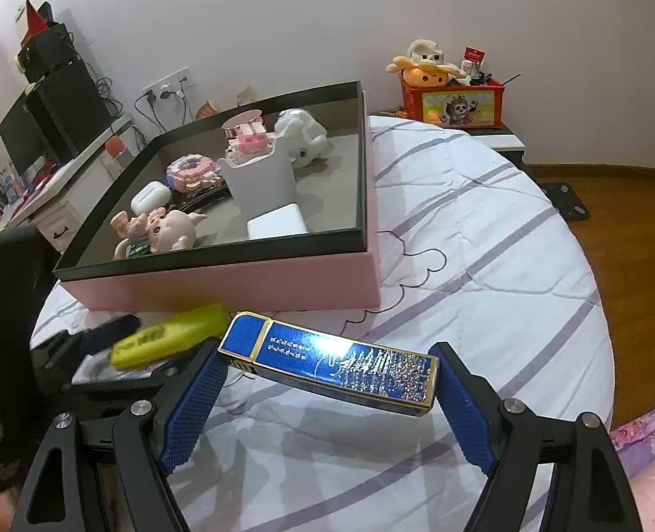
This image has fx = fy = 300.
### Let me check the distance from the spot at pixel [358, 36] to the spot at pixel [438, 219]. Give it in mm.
approx 1007 mm

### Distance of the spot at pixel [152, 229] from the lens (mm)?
Roughly 212 mm.

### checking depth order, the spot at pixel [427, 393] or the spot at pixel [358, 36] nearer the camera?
That's the spot at pixel [427, 393].

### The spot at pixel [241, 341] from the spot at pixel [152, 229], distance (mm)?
Close to 161 mm.

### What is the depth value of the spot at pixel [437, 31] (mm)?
It's about 793 mm away.

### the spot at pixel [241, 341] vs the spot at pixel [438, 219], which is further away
The spot at pixel [438, 219] is more distant.

